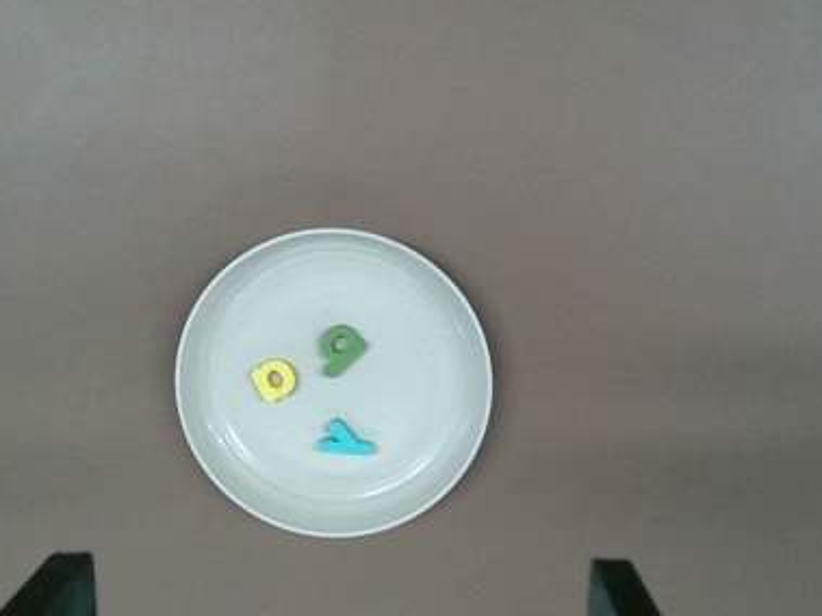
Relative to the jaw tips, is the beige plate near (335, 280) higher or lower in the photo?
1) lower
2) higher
2

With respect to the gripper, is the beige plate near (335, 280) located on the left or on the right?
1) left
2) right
1

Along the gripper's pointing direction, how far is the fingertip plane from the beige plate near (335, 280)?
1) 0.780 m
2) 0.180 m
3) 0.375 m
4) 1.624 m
3

